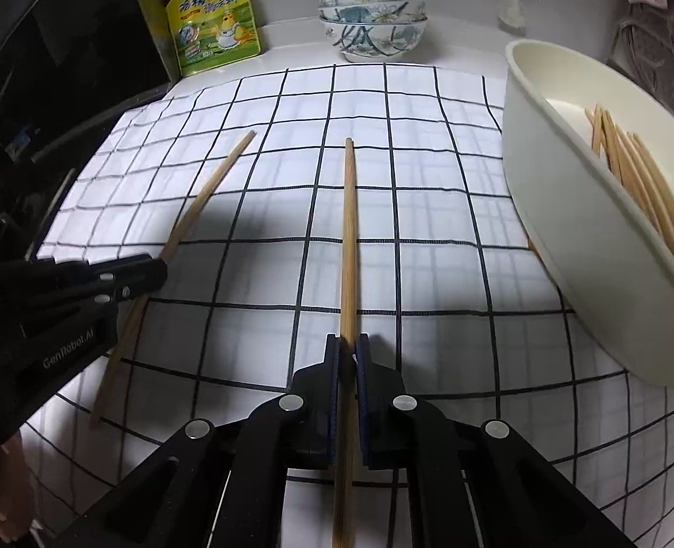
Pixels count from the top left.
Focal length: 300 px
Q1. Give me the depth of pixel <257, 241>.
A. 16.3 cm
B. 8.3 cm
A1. A

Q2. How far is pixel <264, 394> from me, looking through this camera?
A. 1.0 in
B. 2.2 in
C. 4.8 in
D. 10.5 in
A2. C

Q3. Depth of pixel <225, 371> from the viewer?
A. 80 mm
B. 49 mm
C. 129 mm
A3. C

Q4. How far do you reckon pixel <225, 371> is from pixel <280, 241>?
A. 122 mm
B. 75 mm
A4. B

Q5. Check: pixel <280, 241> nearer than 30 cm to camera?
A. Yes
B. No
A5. A

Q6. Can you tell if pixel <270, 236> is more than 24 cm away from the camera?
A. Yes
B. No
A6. B

